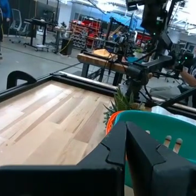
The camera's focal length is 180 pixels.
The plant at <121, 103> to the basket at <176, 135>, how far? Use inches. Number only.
5.9
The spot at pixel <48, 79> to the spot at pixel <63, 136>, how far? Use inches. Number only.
16.4
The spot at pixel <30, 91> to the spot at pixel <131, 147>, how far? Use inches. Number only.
23.5
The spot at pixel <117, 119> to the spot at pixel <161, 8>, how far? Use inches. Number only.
16.5
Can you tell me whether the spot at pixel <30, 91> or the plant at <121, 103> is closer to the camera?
plant at <121, 103>
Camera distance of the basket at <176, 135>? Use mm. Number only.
397
